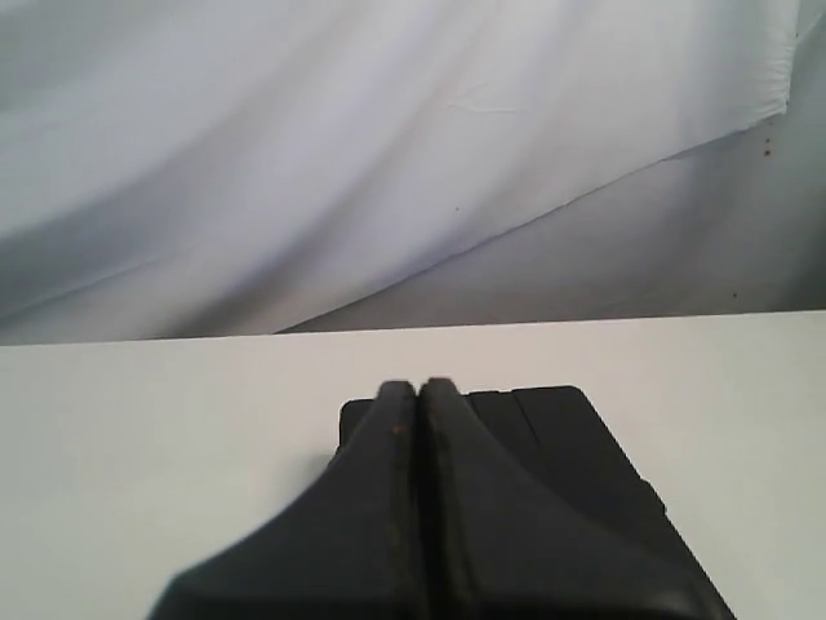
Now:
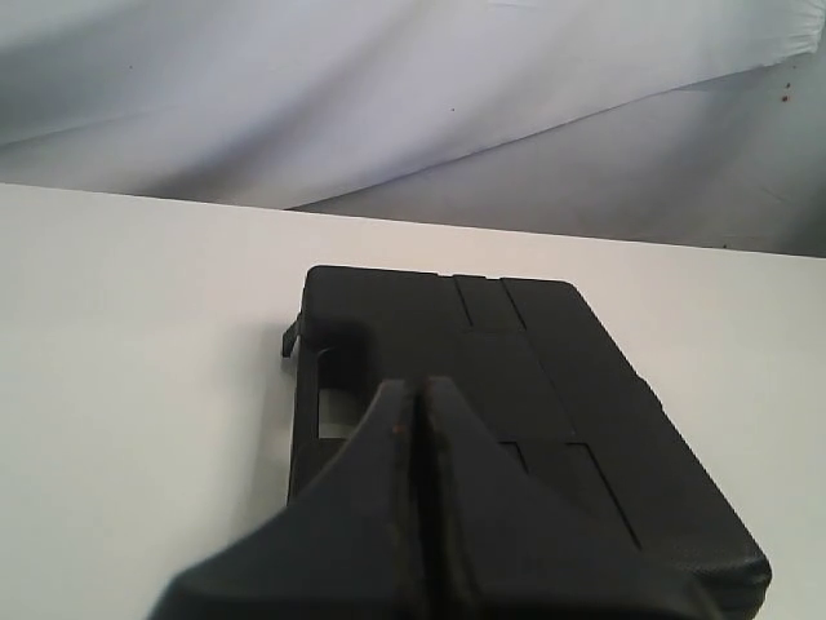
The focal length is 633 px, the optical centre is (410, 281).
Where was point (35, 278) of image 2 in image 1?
[105, 438]
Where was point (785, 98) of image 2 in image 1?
[767, 152]
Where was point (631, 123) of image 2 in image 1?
[625, 196]
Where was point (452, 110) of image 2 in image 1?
[455, 209]
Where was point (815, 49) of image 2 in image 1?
[784, 110]
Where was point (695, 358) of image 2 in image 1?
[703, 438]
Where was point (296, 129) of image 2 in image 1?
[316, 246]
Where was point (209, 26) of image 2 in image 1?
[230, 170]
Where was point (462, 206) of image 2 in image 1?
[477, 291]
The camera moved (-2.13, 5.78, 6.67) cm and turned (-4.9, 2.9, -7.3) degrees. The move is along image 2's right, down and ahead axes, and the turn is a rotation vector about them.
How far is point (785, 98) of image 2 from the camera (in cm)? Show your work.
In image 1: (767, 152)
Lens distortion: small
Without the rotation = (767, 152) rotated by (4.9, -2.9, 7.3) degrees = (748, 143)
Shift in y = 143 - 98 = 45 px
Pixels from centre = 143 - 281 = -138 px
Depth = (focal length * move down - pixels from centre * move ahead) / shift = (633 * 5.78 - (-138) * 6.67) / 45 = (3658.74 - (-920.46)) / 45 = 4579.2 / 45 = 101.8 cm
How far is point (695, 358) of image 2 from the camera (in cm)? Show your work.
In image 1: (703, 438)
Lens distortion: small
Without the rotation = (703, 438) rotated by (4.9, -2.9, 7.3) degrees = (642, 411)
Shift in x = 642 - 695 = -53 px
Pixels from centre = 642 - 410 = 232 px
Depth = (focal length * move right - pixels from centre * move ahead) / shift = (633 * (-2.13) - 232 * 6.67) / (-53) = (-1348.29 - 1547.44) / (-53) = -2895.73 / (-53) = 54.6 cm
